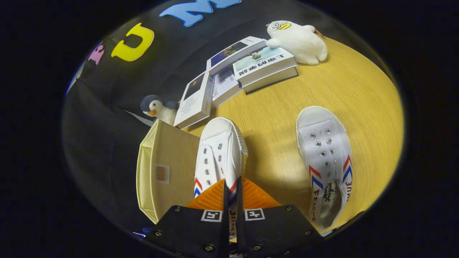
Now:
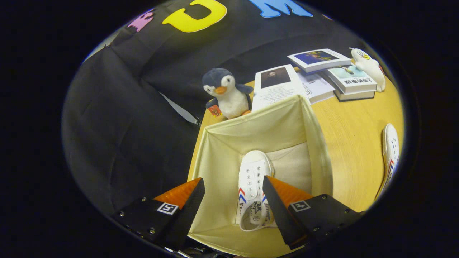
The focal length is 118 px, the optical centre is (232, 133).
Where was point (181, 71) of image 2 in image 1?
[140, 92]
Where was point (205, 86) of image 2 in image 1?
[143, 112]
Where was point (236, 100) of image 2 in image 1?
[167, 115]
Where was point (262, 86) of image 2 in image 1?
[185, 97]
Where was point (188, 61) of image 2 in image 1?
[142, 84]
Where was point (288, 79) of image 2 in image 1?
[199, 87]
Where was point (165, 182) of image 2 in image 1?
hidden
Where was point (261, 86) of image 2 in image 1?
[184, 98]
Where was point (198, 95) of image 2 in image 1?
hidden
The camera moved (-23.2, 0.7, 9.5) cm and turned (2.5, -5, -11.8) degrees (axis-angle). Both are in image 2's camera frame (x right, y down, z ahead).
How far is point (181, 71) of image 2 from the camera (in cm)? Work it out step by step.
In image 1: (140, 92)
Lens distortion: too large to triangulate
Depth ≈ 61.5 cm
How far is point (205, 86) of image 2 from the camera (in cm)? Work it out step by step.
In image 1: (143, 112)
Lens distortion: too large to triangulate
Depth ≈ 34.0 cm
